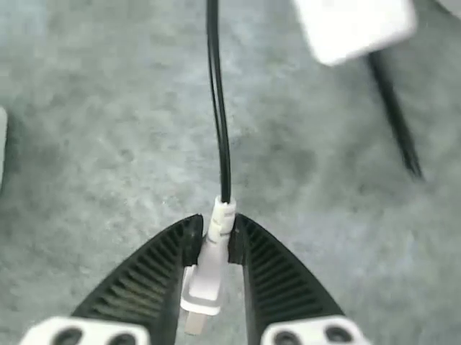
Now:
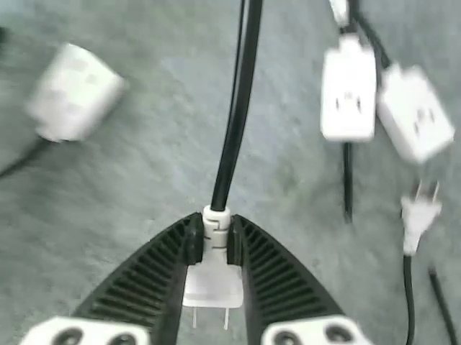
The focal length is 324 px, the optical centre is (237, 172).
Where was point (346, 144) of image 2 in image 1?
[376, 61]
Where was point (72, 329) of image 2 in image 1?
on the gripper
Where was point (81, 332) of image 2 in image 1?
on the gripper
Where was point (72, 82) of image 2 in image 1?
out of view
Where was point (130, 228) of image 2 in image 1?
hidden
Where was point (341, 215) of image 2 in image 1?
[400, 172]
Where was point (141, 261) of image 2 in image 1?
on the gripper
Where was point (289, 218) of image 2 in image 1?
[321, 204]
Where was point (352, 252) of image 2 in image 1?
[437, 220]
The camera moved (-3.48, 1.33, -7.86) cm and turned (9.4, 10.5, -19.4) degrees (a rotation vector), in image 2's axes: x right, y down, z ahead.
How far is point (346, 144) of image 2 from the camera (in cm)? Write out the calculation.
Same point in image 1: (376, 61)
Lens distortion: small
Without the rotation = (376, 61) rotated by (-9.4, -10.5, 19.4) degrees = (325, 159)
Disparity in x = 325 - 346 = -21 px
Pixels from centre = 325 - 237 = 88 px
Depth = (focal length · move right - pixels from centre · move ahead) / disparity = (324 · (-3.48) - 88 · (-7.86)) / (-21) = (-1127.52 - (-691.68)) / (-21) = -435.84 / (-21) = 20.8 cm
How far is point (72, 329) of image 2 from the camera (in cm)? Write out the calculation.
Same point in image 1: it moves with the camera, so can't triangulate
Depth by eye ≈ 7.2 cm
